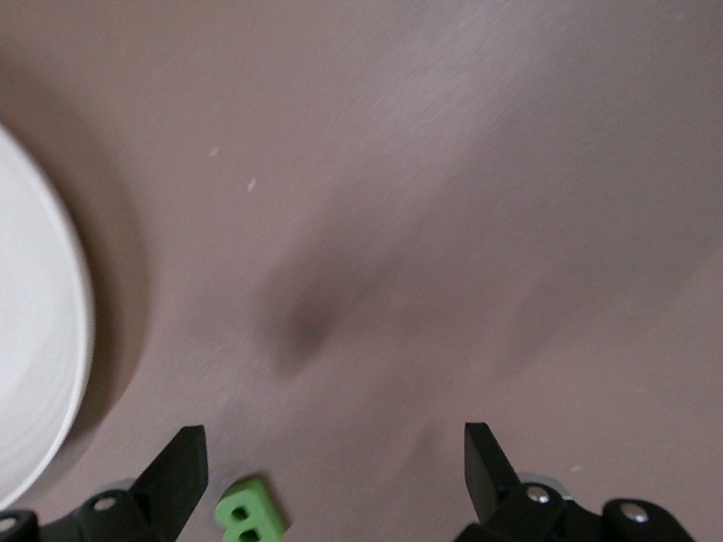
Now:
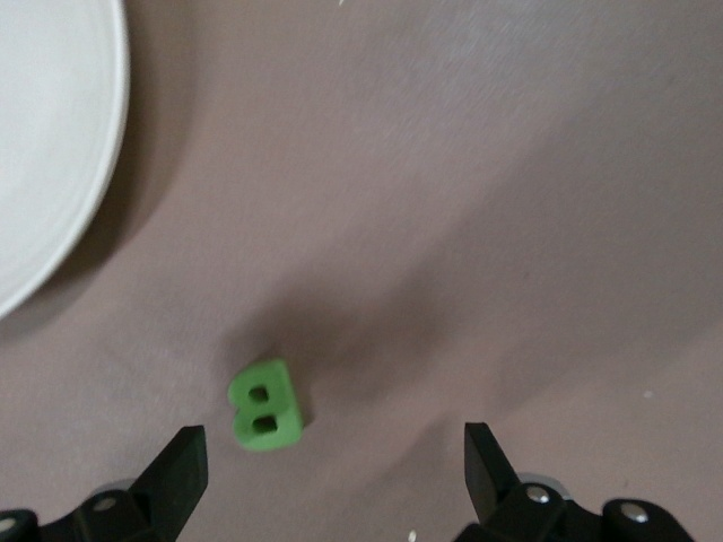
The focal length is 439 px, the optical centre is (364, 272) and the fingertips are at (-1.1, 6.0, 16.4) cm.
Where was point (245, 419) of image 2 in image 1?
[232, 535]
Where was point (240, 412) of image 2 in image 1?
[227, 530]
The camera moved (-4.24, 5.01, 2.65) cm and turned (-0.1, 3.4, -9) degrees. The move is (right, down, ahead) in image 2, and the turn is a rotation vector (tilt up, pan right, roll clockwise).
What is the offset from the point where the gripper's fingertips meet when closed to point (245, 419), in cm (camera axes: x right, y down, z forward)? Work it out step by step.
In image 1: (232, 535)
Lens distortion: small
Corrected for the turn = (232, 535) rotated by (0.1, -3.4, 9) degrees = (163, 513)
Shift in y = 513 - 419 = 94 px
Pixels from centre = 513 - 272 = 241 px
Depth = (focal length * move down - pixels from centre * move ahead) / shift = (439 * 5.01 - 241 * 2.65) / 94 = (2199.39 - 638.65) / 94 = 1560.74 / 94 = 16.6 cm
Right of the camera = (x - centre x) * depth / focal length = (245 - 364) * 16.6 / 439 = -4.5 cm
Down from the camera = (y - centre y) * depth / focal length = (419 - 272) * 16.6 / 439 = 5.6 cm
From the fingertips = (right, down, depth) - fingertips = (-4.5, 5.6, 16.6) - (-1.1, 6.0, 16.4) = (-3.4, -0.4, 0.2) cm
If I closed now, would that point be between the fingertips? maybe
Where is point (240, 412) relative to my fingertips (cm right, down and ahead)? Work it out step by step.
In image 1: (227, 530)
Lens distortion: small
Corrected for the turn = (227, 530) rotated by (0.1, -3.4, 9) degrees = (158, 508)
Shift in y = 508 - 412 = 96 px
Pixels from centre = 508 - 272 = 236 px
Depth = (focal length * move down - pixels from centre * move ahead) / shift = (439 * 5.01 - 236 * 2.65) / 96 = (2199.39 - 625.4) / 96 = 1573.99 / 96 = 16.4 cm
Right of the camera = (x - centre x) * depth / focal length = (240 - 364) * 16.4 / 439 = -4.6 cm
Down from the camera = (y - centre y) * depth / focal length = (412 - 272) * 16.4 / 439 = 5.2 cm
From the fingertips = (right, down, depth) - fingertips = (-4.6, 5.2, 16.4) - (-1.1, 6.0, 16.4) = (-3.5, -0.8, 0.0) cm
If I closed now, would that point be between the fingertips? maybe
